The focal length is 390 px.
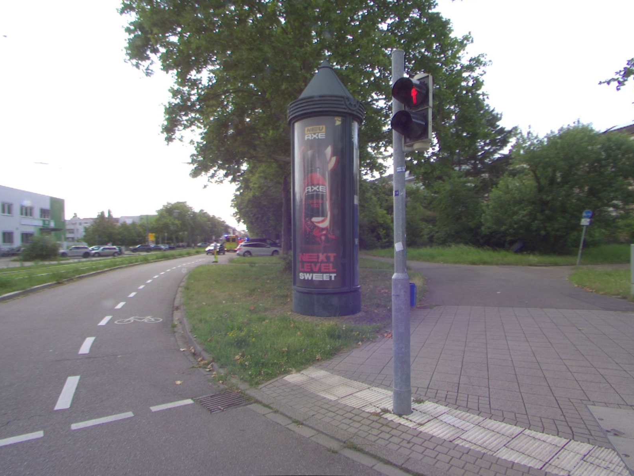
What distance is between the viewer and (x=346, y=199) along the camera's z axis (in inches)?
319

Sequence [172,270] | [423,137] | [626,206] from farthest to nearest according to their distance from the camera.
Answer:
[626,206] > [172,270] > [423,137]

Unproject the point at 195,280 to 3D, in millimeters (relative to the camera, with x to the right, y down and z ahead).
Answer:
(-4516, 1517, 14250)

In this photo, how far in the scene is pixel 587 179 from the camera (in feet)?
85.0

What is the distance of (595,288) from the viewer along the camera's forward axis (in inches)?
473

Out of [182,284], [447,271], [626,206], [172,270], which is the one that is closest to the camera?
[182,284]

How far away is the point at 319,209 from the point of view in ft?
26.4

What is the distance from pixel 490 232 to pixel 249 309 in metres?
29.5

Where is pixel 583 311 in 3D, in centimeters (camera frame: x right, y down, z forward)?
(593, 158, 887)

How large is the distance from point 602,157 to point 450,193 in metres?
10.7

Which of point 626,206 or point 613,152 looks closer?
point 613,152

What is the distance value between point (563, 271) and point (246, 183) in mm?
34694

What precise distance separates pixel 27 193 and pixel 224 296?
61.7 metres

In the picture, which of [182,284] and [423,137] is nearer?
[423,137]

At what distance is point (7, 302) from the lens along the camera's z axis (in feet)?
31.1

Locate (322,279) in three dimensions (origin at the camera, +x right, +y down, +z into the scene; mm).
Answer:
(105, 839, 8075)

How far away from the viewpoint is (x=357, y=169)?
27.7 ft

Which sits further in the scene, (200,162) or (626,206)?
(626,206)

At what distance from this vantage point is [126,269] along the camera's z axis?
21.3m

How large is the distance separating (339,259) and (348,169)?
1782 mm

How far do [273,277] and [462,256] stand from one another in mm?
15180

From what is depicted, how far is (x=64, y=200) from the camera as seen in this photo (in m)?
67.3

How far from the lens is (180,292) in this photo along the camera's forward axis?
1200 centimetres
